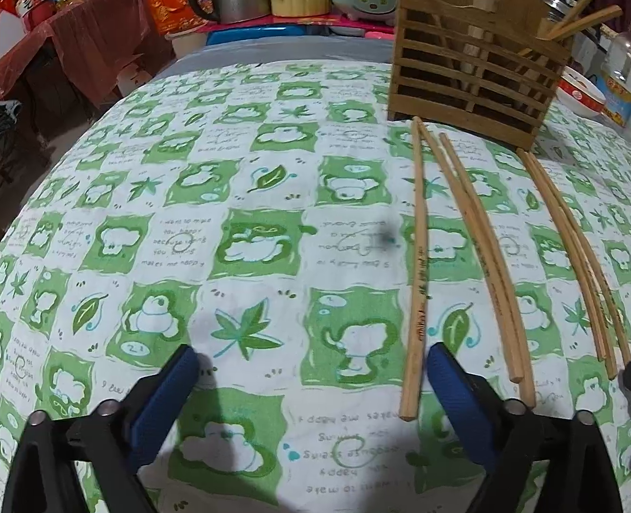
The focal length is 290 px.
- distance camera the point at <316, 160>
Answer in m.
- About 0.179 m
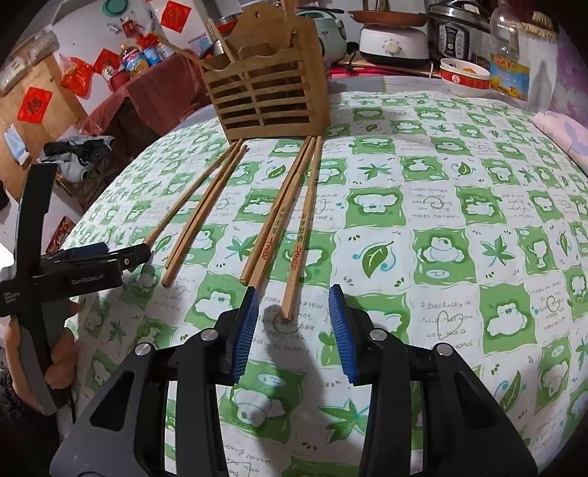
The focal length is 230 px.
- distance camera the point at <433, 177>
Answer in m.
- About 0.165 m
